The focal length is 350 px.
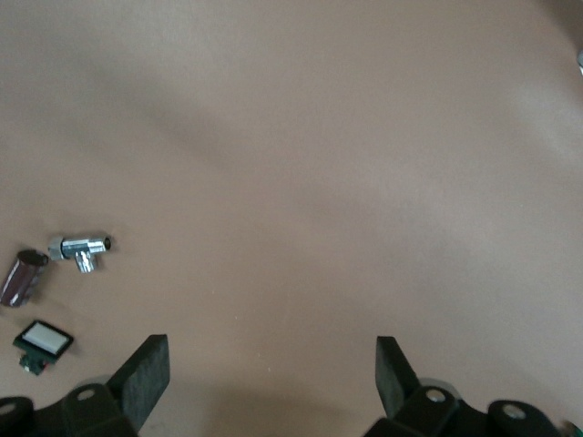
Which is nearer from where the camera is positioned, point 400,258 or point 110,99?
point 110,99

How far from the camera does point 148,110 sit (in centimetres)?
35.2

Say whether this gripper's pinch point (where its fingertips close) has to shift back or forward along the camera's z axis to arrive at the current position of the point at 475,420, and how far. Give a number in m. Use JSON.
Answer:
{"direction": "back", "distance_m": 0.063}

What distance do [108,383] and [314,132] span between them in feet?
0.984

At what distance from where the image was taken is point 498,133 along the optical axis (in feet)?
1.215

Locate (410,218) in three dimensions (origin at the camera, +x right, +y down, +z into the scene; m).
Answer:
(0.129, -0.005, 0.394)

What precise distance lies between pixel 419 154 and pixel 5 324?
0.516 meters

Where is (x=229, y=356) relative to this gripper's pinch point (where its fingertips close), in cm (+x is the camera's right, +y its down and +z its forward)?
(-7.1, 10.5, 27.4)

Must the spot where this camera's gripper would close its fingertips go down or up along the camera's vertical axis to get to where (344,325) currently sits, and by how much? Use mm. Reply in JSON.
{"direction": "down", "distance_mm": 64}

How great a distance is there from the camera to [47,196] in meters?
0.374

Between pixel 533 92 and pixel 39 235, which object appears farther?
pixel 39 235

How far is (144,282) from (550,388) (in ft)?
1.779

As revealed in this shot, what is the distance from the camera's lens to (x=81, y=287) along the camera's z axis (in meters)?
0.405

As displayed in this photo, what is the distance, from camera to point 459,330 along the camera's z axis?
0.438 m

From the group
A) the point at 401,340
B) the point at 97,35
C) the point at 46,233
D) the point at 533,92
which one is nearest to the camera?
the point at 97,35

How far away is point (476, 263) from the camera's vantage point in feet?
1.354

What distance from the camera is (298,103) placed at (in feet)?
1.166

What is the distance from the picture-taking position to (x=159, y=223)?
15.22 inches

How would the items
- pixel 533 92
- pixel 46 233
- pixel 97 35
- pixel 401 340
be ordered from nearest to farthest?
pixel 97 35, pixel 533 92, pixel 46 233, pixel 401 340

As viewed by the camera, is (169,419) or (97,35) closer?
(97,35)

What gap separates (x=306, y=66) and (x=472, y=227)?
0.254 metres

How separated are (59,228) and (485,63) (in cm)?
48.0

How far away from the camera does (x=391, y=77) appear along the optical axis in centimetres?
35.1

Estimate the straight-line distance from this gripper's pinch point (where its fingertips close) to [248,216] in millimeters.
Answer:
237

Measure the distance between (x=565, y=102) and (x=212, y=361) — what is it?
0.492 m

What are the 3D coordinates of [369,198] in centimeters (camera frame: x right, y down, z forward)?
(8.2, -2.6, 38.6)

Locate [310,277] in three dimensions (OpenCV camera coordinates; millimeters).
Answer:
(18, 64, 410)
